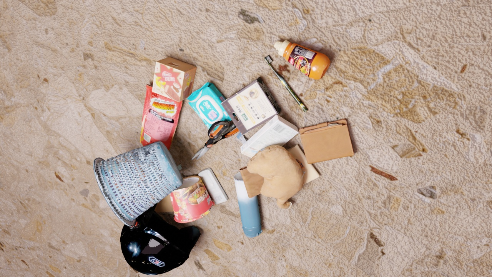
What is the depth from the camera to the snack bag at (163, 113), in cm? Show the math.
Opposite edges: (151, 86), (142, 145)
Real size across the view ≈ 18.9 cm
Apparent size = √((151 - 142)² + (145 - 86)²) = 60 px
Focal length ≈ 350 px
Depth = focal length · real size / apparent size = 350 · 18.9 / 60 = 110.2 cm
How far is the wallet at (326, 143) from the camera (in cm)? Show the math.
Opposite edges: (302, 147), (350, 136)
Real size across the view ≈ 13.4 cm
Apparent size = √((350 - 302)² + (147 - 136)²) = 49 px
Depth = focal length · real size / apparent size = 350 · 13.4 / 49 = 95.7 cm
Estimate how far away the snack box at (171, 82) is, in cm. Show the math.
Opposite edges: (154, 71), (193, 85)
Real size across the view ≈ 12.1 cm
Apparent size = √((193 - 154)² + (85 - 71)²) = 41 px
Depth = focal length · real size / apparent size = 350 · 12.1 / 41 = 103.3 cm
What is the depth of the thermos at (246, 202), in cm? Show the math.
Opposite edges: (239, 171), (250, 237)
Real size across the view ≈ 21.2 cm
Apparent size = √((250 - 239)² + (237 - 171)²) = 67 px
Depth = focal length · real size / apparent size = 350 · 21.2 / 67 = 110.7 cm
